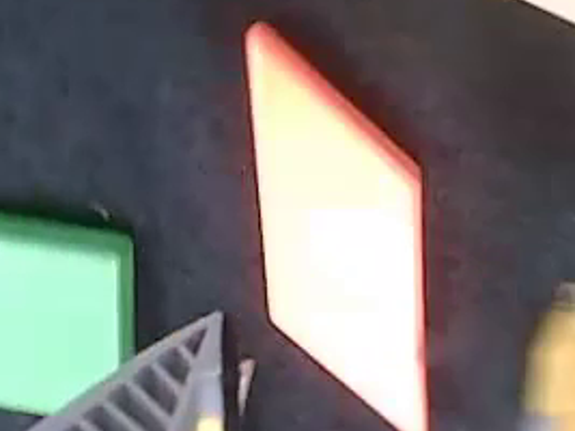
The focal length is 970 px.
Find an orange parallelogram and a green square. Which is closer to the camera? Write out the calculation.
Orange parallelogram: at (343, 233), depth ≈ 14.7 cm
Green square: at (33, 307), depth ≈ 16.7 cm
Comparison: 14.7 < 16.7
Closer: orange parallelogram
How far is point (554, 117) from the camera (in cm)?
14.4
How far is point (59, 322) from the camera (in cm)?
16.7
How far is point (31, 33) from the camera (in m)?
0.156
